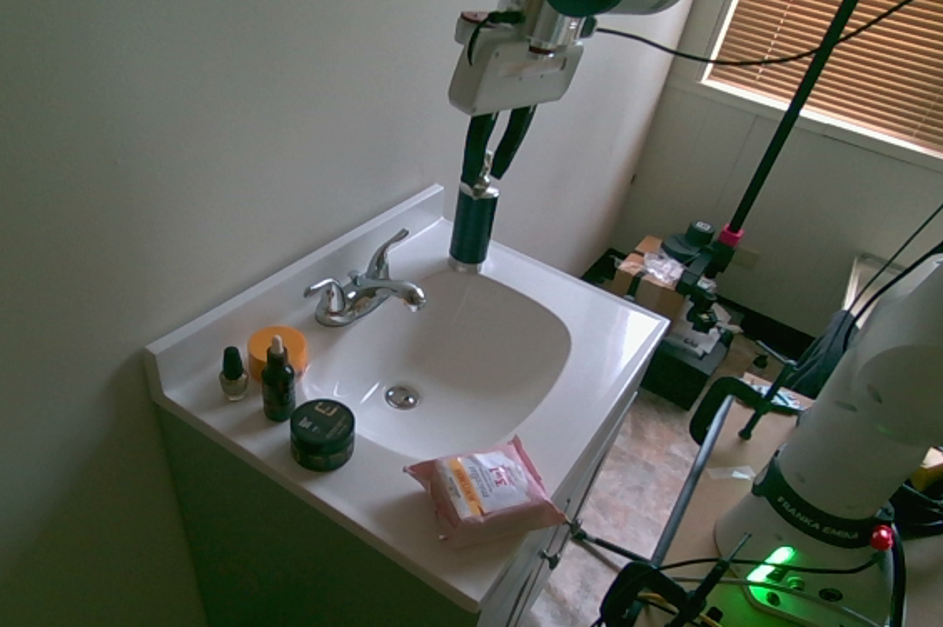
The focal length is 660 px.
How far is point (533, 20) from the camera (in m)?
0.672
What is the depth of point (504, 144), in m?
0.814
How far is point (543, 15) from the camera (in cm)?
66.8
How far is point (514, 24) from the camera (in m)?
0.679
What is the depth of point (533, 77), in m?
0.742
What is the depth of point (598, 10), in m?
0.562
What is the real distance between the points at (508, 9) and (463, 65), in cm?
7.7
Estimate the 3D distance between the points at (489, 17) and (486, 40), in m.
0.021
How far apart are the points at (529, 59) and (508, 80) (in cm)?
4.0
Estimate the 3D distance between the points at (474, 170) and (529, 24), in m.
0.173
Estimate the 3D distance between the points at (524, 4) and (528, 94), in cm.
10.4
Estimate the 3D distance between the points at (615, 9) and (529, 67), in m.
0.161
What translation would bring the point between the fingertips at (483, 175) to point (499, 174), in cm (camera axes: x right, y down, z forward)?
2.2, -0.4, 0.8
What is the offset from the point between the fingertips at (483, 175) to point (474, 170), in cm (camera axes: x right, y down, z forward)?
-1.2, 0.3, -3.0
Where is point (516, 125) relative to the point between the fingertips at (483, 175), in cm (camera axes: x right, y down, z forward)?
3.8, -5.0, -3.3
